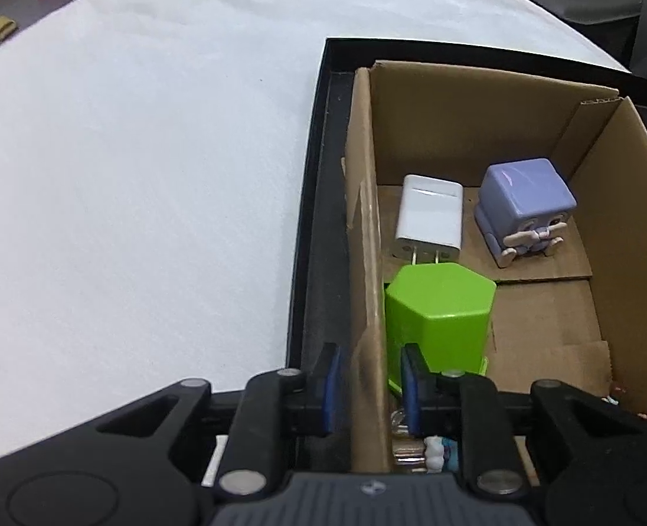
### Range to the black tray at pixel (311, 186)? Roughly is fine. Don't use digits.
Twenty-six centimetres

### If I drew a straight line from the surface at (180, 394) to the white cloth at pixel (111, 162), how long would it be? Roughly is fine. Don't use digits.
Twenty-seven centimetres

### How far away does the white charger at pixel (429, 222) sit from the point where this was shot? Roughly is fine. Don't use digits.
Twenty-three centimetres

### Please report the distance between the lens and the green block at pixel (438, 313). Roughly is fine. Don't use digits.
Seventeen centimetres

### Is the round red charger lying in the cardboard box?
No, the charger is white and boxy.

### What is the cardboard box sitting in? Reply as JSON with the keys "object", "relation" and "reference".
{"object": "cardboard box", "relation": "in", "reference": "black tray"}

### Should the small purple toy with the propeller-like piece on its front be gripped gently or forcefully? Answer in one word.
Gently

